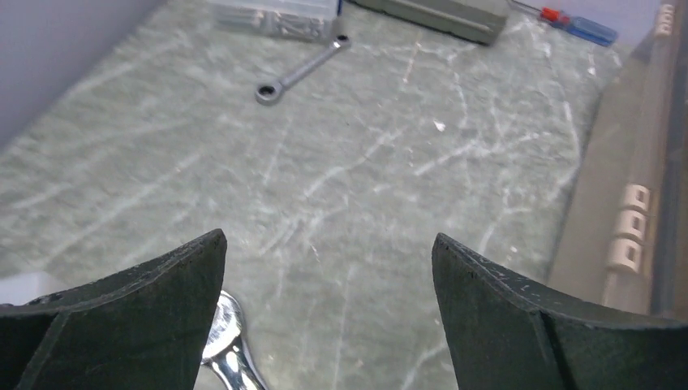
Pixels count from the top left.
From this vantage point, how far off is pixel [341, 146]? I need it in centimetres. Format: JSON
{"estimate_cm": 31.4}
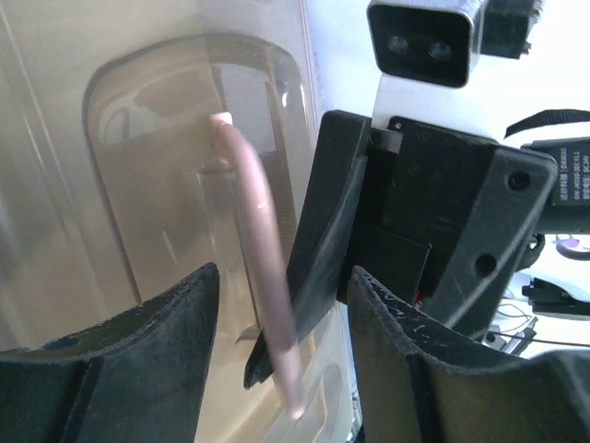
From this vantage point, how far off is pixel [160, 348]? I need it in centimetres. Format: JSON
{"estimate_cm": 8.6}
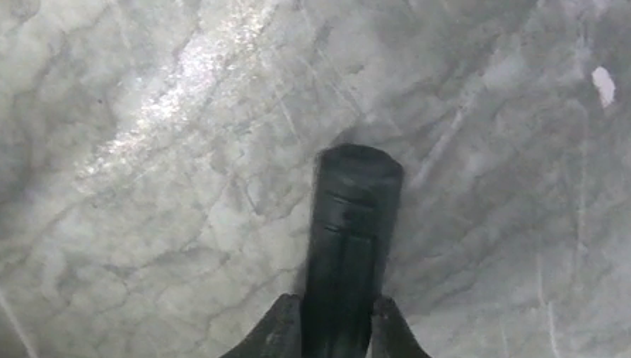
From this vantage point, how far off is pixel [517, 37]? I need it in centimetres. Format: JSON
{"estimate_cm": 11.8}
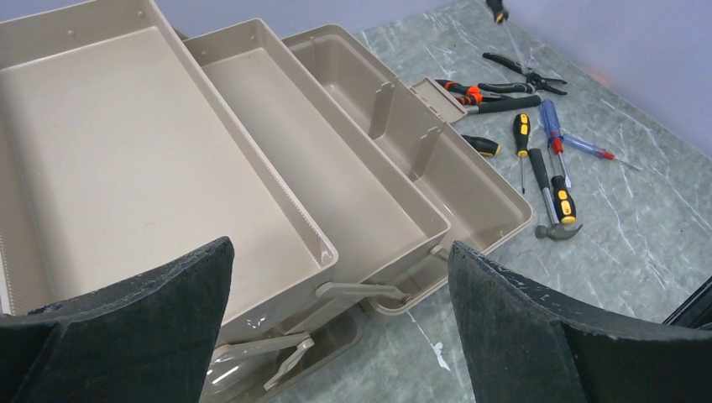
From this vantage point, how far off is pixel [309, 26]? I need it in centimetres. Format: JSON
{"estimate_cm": 68.5}
